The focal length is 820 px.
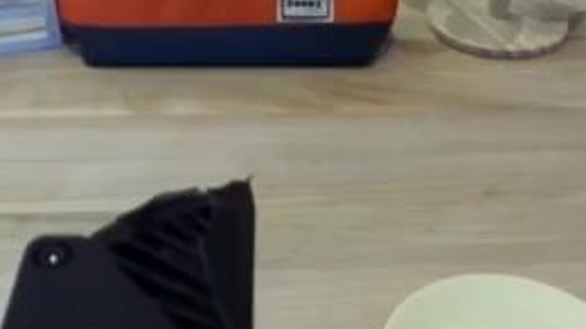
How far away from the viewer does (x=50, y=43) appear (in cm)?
58.5

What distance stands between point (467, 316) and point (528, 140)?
0.156 m

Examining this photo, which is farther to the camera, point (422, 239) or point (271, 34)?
point (271, 34)

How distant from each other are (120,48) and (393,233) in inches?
9.44

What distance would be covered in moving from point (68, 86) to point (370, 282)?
0.849 ft

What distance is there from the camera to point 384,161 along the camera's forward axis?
483 millimetres

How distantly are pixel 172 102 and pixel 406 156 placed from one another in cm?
15.5

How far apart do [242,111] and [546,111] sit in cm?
19.2

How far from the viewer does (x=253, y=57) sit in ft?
1.840

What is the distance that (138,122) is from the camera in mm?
512

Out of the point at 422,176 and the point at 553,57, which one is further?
the point at 553,57

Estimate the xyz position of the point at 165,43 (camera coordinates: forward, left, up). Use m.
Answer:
(0.555, 0.087, 0.083)

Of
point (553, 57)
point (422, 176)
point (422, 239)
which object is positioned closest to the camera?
point (422, 239)

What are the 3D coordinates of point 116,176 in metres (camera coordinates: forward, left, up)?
(0.469, 0.102, -0.007)

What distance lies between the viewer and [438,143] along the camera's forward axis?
0.498m

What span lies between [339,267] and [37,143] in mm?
206

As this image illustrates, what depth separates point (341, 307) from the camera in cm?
39.3

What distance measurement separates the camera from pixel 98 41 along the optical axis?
0.553m

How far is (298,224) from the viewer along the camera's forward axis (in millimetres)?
440

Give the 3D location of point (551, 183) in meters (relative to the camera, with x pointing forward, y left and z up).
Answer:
(0.468, -0.144, -0.010)

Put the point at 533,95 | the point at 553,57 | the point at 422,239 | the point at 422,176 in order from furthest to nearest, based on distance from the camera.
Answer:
the point at 553,57, the point at 533,95, the point at 422,176, the point at 422,239

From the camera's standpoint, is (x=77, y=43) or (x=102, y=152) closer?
(x=102, y=152)

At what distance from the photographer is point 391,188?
1.518ft
